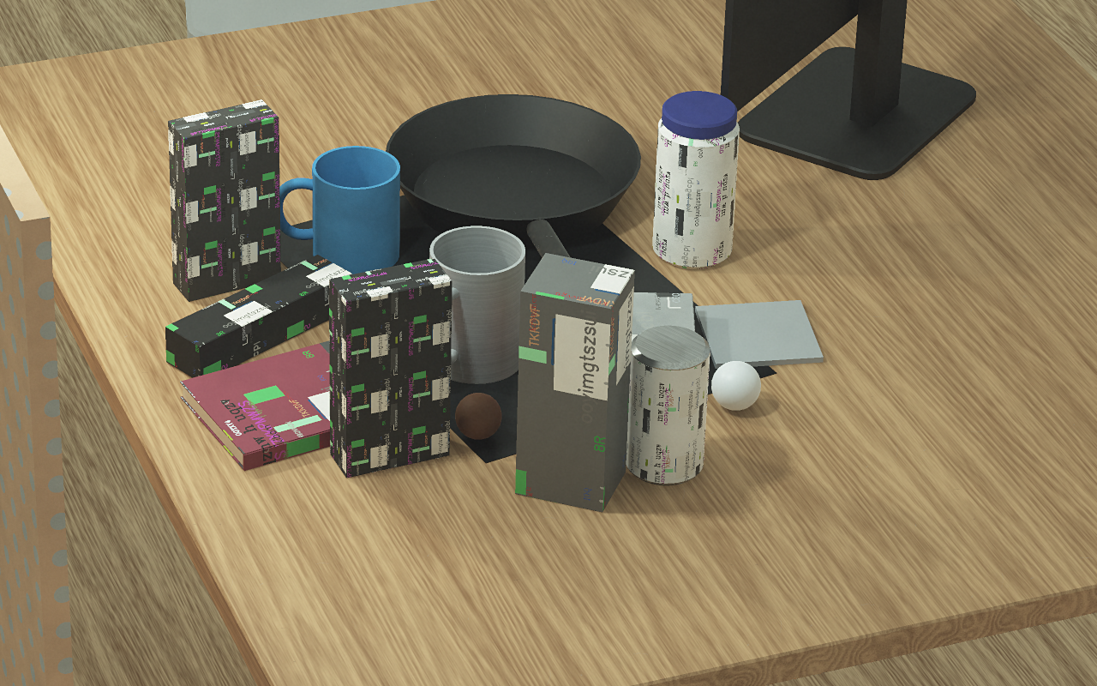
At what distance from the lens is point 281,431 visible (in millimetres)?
3220

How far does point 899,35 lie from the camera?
12.146ft

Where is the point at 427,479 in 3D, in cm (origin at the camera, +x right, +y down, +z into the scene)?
(-10.2, 11.5, 319.6)

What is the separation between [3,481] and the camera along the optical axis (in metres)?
2.756

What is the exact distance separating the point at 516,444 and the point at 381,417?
0.132m

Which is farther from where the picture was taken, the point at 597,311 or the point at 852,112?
the point at 852,112

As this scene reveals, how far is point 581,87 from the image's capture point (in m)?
3.786

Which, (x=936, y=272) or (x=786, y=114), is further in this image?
(x=786, y=114)

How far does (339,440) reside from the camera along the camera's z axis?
3190mm

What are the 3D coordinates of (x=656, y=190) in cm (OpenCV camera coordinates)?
(9.8, -13.9, 348.0)

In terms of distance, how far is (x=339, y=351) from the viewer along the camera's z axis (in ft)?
10.309

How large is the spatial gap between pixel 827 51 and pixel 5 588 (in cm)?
131.5

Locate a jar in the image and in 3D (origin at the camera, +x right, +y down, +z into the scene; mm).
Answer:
[696, 180], at (133, -146, 3440)

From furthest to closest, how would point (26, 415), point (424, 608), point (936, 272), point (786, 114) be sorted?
point (786, 114), point (936, 272), point (424, 608), point (26, 415)

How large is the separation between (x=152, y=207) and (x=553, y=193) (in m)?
0.377

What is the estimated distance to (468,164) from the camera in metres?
3.641

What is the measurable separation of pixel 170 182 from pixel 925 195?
0.731 metres

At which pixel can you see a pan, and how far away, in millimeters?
(515, 166), 3639 millimeters

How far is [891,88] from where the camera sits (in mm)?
3726
